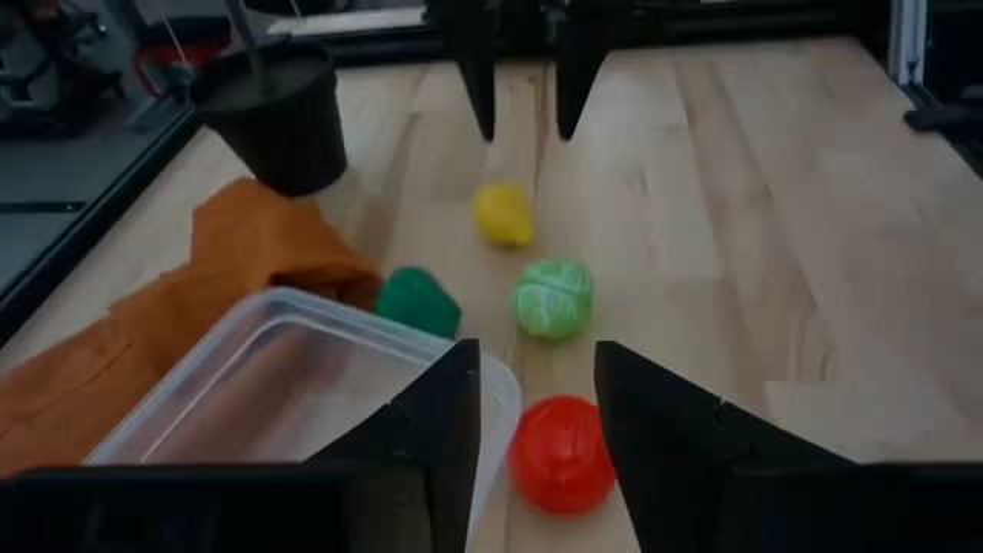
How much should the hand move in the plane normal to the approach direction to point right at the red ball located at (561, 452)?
Shift 20 millimeters to the right and 95 millimeters down.

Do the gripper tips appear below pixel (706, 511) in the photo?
No.

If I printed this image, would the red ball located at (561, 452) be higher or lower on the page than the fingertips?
The red ball located at (561, 452) is lower in the image.

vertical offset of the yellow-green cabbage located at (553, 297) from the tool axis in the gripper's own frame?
You'd move 53 millimeters down.

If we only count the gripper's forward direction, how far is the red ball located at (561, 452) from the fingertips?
90 millimeters forward.

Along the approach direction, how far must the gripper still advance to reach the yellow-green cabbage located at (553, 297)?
174 millimeters forward.

